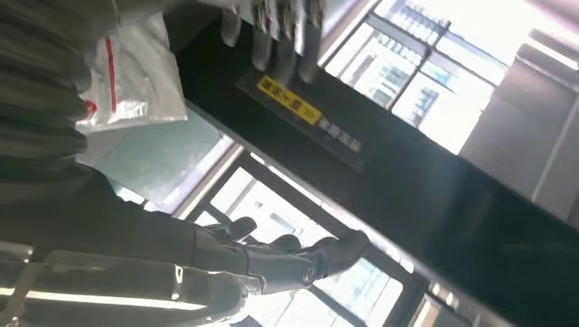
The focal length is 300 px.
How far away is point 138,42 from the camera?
0.805 feet

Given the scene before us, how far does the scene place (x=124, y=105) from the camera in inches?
9.81

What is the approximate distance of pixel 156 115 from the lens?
27.8 cm

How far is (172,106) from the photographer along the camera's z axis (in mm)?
284
